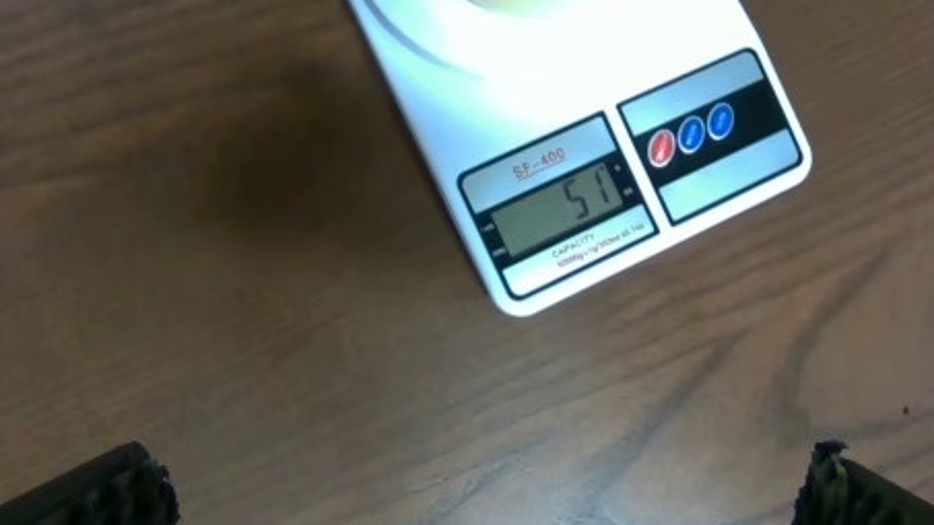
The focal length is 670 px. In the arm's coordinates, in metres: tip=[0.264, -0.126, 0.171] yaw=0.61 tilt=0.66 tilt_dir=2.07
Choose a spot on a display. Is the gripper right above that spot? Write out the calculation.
Display: at (563, 219)
Where the gripper would land: (451, 430)
Error right in the picture ≈ 0.043 m
Error up in the picture ≈ 0.084 m
Picture right, in the arm's axes = (cos(yaw), sin(yaw)) = (cos(0.61), sin(0.61)) = (0.820, 0.573)
Picture up, in the arm's axes = (-sin(yaw), cos(yaw)) = (-0.573, 0.820)
Move = error right · picture right + error up · picture up = 0.043 · (0.820, 0.573) + 0.084 · (-0.573, 0.820) = (-0.013, 0.094) m
New position = tip + move = (0.264, -0.126) + (-0.013, 0.094) = (0.251, -0.032) m
Length of the move = √((-0.013)² + 0.094²) = 0.095 m
Lined up (within 0.02 m)? 0.095 ≥ 0.02, so no
